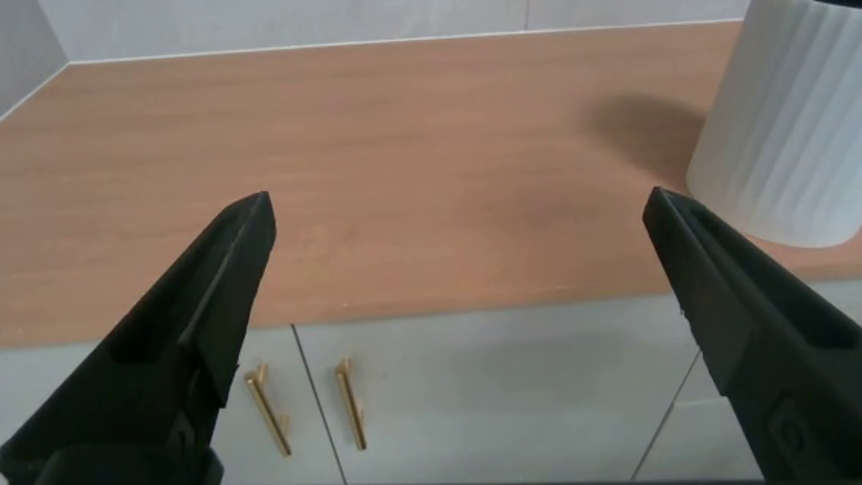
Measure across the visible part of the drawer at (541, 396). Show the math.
Real size ~ 40.8 cm
Endpoints: (324, 414), (678, 385)
Size in the image = sqrt((678 - 324)**2 + (414 - 385)**2) = 355 px
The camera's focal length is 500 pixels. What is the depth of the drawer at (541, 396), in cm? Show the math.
Depth = focal length * real size / size in the image = 500 * 40.8 / 355 = 57.5 cm
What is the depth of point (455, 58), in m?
0.80
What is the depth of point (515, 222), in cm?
47.4
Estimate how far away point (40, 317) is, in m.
0.40
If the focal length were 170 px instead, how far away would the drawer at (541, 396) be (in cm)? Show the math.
Depth = focal length * real size / size in the image = 170 * 40.8 / 355 = 19.5 cm
